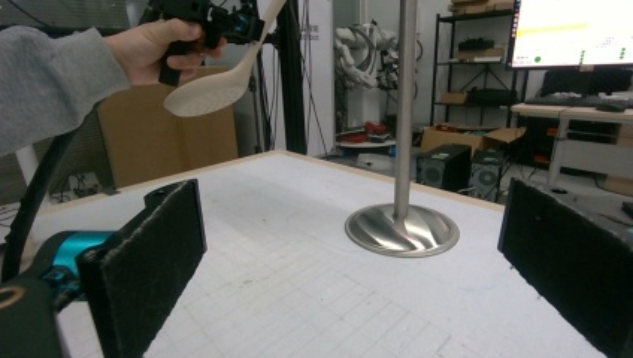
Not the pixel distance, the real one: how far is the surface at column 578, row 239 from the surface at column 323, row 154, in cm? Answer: distance from the surface at column 578, row 239 to the surface at column 323, row 154 is roughly 280.3 cm
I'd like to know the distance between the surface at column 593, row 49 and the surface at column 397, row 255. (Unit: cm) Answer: The estimated distance from the surface at column 397, row 255 to the surface at column 593, row 49 is 164.3 cm.
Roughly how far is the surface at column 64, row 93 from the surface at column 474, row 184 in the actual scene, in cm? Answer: The vector from the surface at column 64, row 93 to the surface at column 474, row 184 has a length of 177.9 cm.
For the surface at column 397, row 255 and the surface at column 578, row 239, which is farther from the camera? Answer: Of the surface at column 397, row 255 and the surface at column 578, row 239, the one with the larger depth is the surface at column 397, row 255.
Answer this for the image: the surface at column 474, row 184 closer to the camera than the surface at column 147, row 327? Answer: no
